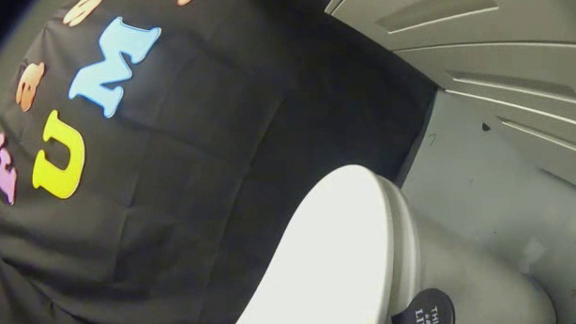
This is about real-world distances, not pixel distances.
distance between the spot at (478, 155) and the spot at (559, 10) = 62 cm
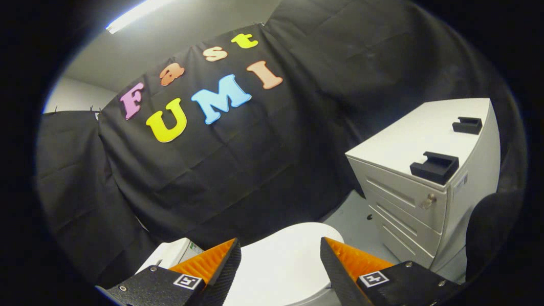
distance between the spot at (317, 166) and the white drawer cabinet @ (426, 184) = 104 cm
